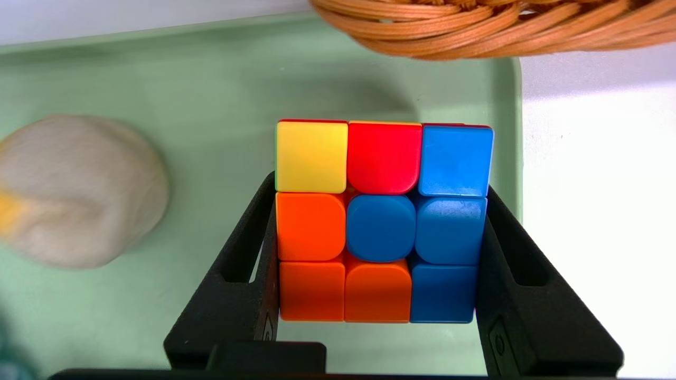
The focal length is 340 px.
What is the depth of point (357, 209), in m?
0.10
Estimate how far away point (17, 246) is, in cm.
13.0
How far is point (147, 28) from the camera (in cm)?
14.5
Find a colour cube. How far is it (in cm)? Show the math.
Pixel: (382, 221)
Edges: (277, 219), (484, 224)
Size in the image = sqrt((484 - 277)^2 + (224 - 219)^2) = 207 px
Real size: about 5.8 cm
Depth = focal length * real size / size in the image = 340 * 5.8 / 207 = 9.5 cm
